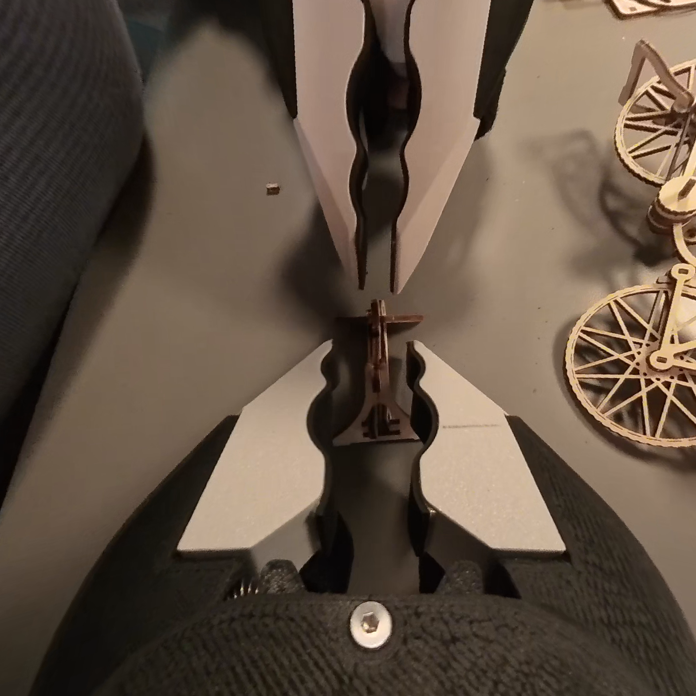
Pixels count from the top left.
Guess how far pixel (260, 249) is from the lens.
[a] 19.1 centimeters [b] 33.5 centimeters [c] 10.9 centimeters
a
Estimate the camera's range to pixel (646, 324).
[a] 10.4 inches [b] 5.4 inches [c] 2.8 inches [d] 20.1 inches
b
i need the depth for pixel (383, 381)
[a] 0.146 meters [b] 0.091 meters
a
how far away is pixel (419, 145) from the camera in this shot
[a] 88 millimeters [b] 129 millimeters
b
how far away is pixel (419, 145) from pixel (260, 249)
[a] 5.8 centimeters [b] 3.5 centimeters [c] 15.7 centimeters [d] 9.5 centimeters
d
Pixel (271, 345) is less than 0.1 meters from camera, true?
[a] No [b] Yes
a
